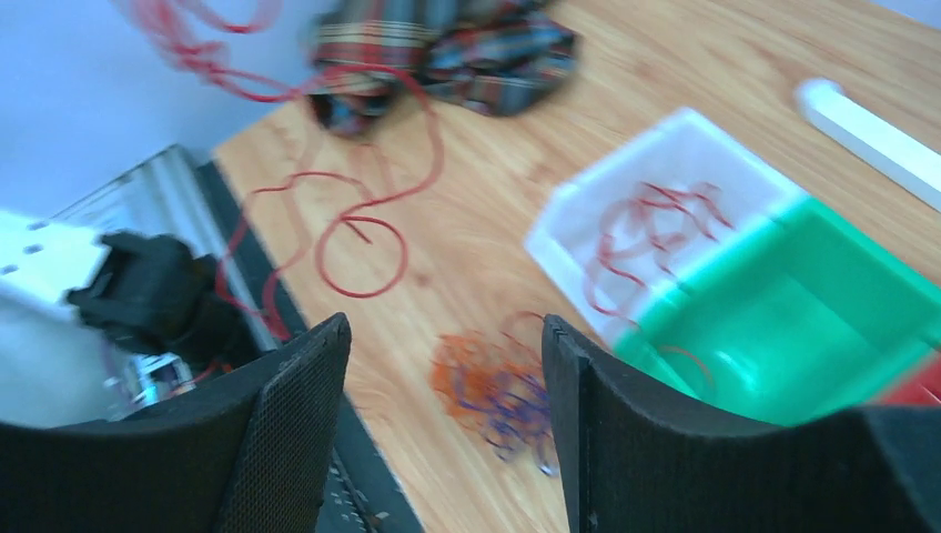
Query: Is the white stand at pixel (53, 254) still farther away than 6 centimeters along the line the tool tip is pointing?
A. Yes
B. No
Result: A
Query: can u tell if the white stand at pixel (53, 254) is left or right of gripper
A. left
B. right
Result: A
